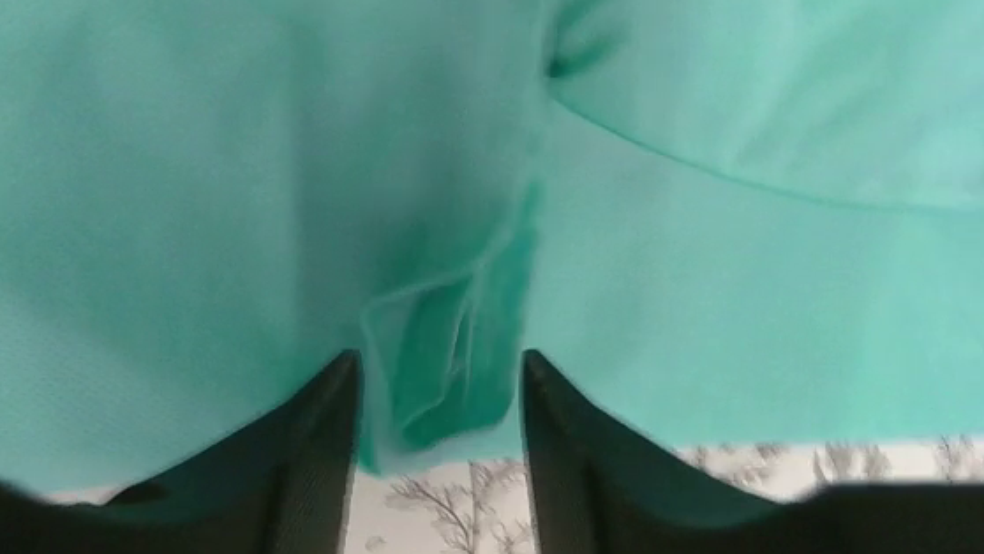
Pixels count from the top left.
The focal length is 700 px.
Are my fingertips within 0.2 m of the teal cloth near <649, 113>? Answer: yes
